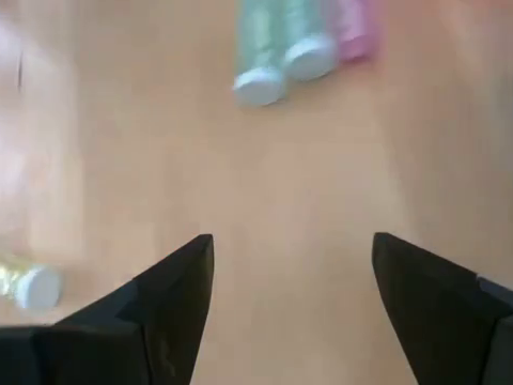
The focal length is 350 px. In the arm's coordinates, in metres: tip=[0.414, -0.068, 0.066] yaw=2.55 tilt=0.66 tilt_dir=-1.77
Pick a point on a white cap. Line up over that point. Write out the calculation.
White cap: at (39, 287)
Going straight down, the gripper lands at: (329, 263)
Gap right in the picture ≈ -0.166 m
Gap up in the picture ≈ -0.014 m
Picture right, in the arm's axes = (cos(yaw), sin(yaw)) = (cos(2.55), sin(2.55)) = (-0.830, 0.558)
Picture up, in the arm's axes = (-sin(yaw), cos(yaw)) = (-0.558, -0.830)
Move = gap right * picture right + gap up * picture up = -0.166 * (-0.830, 0.558) + (-0.014) * (-0.558, -0.830) = (0.146, -0.081) m
Goal = tip + move = (0.414, -0.068) + (0.146, -0.081) = (0.560, -0.149) m
Distance to move = sqrt(0.146^2 + (-0.081)^2) = 0.167 m
Lined up to begin with (within 0.02 m)? 0.167 >= 0.02, so no
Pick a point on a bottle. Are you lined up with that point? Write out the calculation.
Bottle: at (260, 79)
Going straight down, the gripper lands at: (329, 263)
Gap right in the picture ≈ -0.029 m
Gap up in the picture ≈ 0.093 m
Picture right, in the arm's axes = (cos(yaw), sin(yaw)) = (cos(2.55), sin(2.55)) = (-0.830, 0.558)
Picture up, in the arm's axes = (-sin(yaw), cos(yaw)) = (-0.558, -0.830)
Move = gap right * picture right + gap up * picture up = -0.029 * (-0.830, 0.558) + 0.093 * (-0.558, -0.830) = (-0.028, -0.093) m
Goal = tip + move = (0.414, -0.068) + (-0.028, -0.093) = (0.386, -0.161) m
Distance to move = sqrt((-0.028)^2 + (-0.093)^2) = 0.097 m
Lined up (within 0.02 m)? 0.097 >= 0.02, so no
